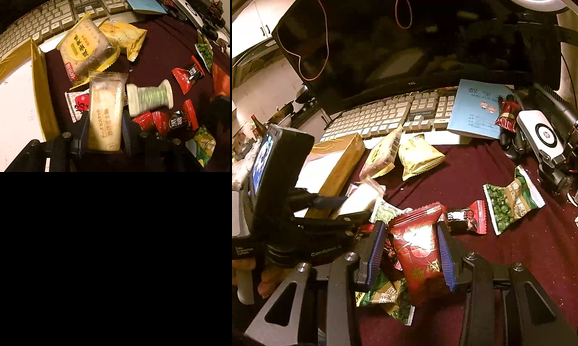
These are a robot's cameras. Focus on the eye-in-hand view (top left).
Operator: Could you tell me whether the pale biscuit pack at (106, 110) would fit into a gap 6.2 centimetres wide? True or false?
Robot: true
Operator: I want to know how far the pale biscuit pack at (106, 110) is from the camera. Give it in centimeters.
Robot: 10.9 centimetres
Operator: Quick one: depth of the maroon worktop at (161, 52), in centimeters?
Robot: 15.3 centimetres
